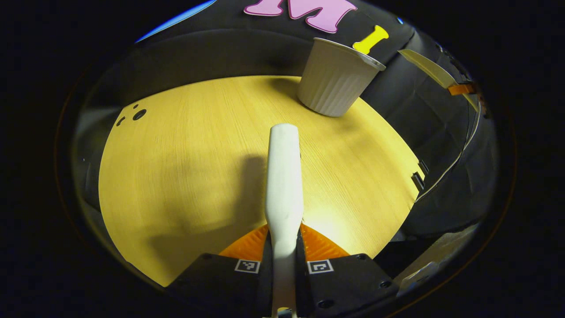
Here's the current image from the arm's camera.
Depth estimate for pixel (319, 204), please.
21.5 centimetres.

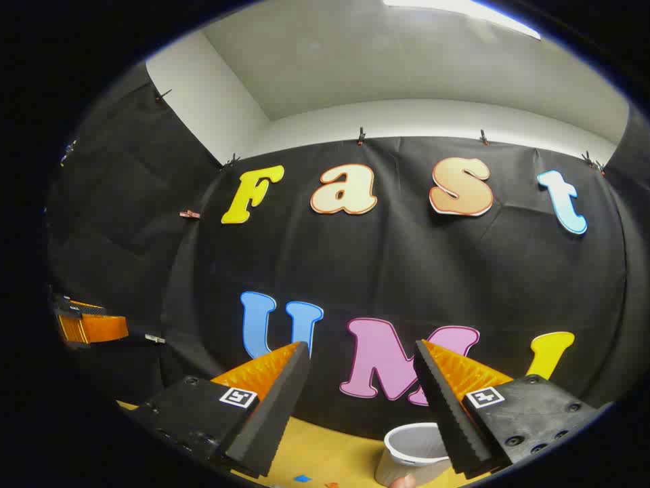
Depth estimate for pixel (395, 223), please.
59.6 centimetres.

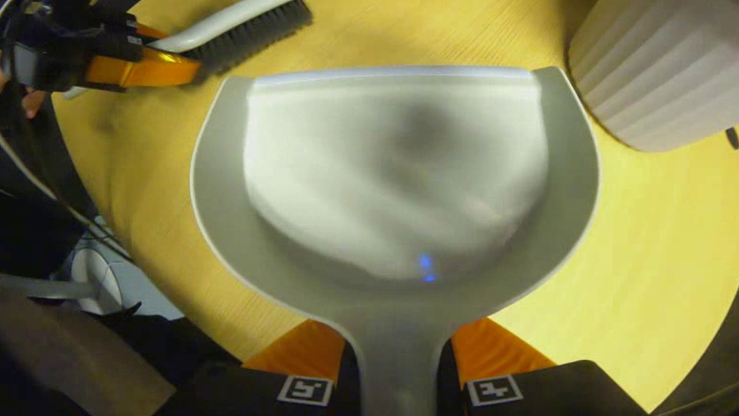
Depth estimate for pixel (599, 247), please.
23.6 centimetres.

